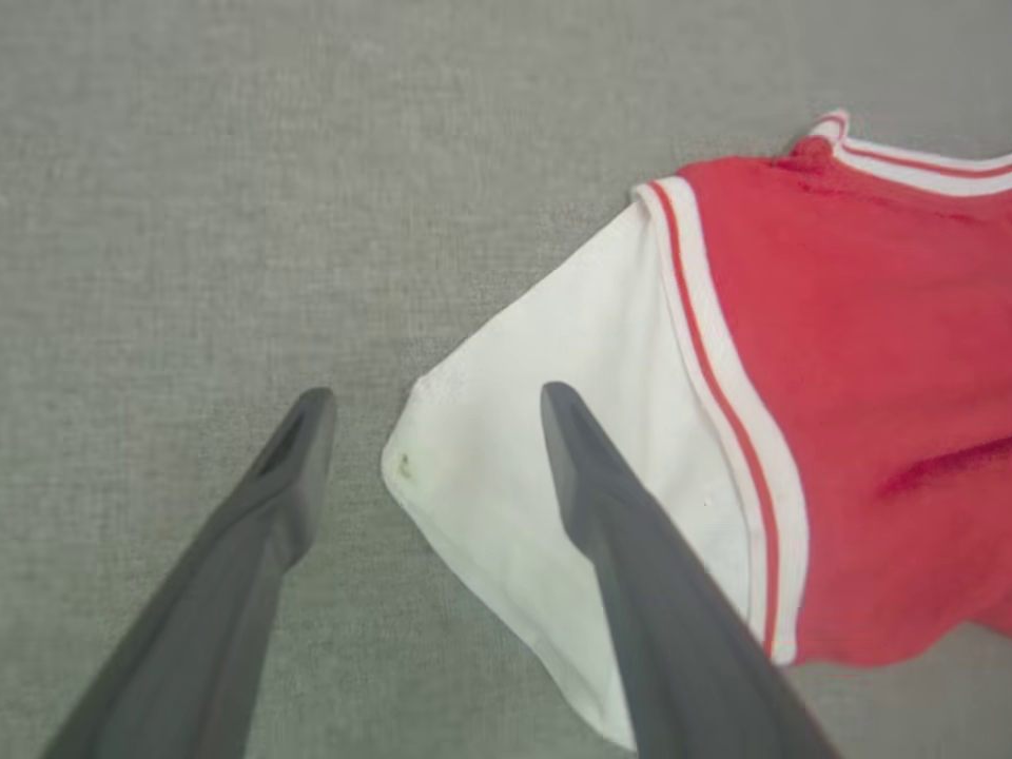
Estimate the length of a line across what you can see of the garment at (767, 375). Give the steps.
Real size: about 16.7 cm
Opposite edges: (739, 159), (806, 659)
Size in the image = sqrt((806 - 739)^2 + (659 - 159)^2) = 504 px
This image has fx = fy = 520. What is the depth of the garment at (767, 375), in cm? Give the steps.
Distance = focal length * real size / size in the image = 520 * 16.7 / 504 = 17.2 cm
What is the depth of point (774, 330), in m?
0.170
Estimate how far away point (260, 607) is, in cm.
6.8
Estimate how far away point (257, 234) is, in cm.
15.9
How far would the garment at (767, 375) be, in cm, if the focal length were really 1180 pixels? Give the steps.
Distance = focal length * real size / size in the image = 1180 * 16.7 / 504 = 39.1 cm
